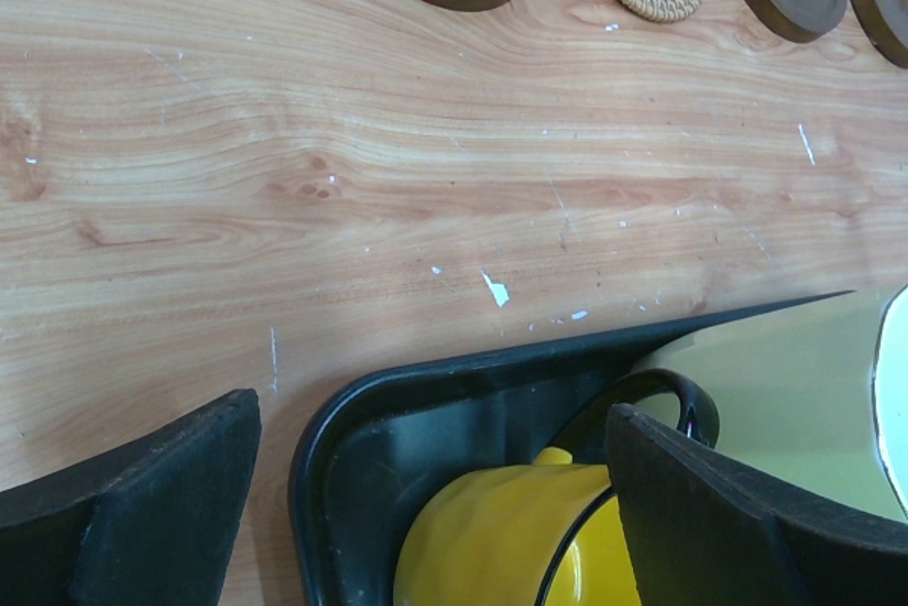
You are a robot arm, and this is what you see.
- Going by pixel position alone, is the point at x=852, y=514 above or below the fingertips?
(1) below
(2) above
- 1
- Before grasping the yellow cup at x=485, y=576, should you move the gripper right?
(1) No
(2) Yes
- 2
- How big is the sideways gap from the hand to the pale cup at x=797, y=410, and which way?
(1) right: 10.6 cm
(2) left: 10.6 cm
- 1
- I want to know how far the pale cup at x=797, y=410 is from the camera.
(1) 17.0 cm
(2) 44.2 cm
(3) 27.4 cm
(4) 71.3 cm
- 1
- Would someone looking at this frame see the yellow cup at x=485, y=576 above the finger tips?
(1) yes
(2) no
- 2
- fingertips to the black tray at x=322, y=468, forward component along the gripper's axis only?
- 1.0 cm.
